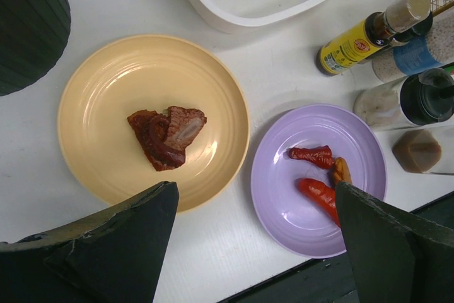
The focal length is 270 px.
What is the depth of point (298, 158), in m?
0.355
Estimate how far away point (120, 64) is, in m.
0.299
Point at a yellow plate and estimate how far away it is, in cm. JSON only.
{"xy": [151, 72], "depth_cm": 31.5}
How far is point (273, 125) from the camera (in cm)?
33.9
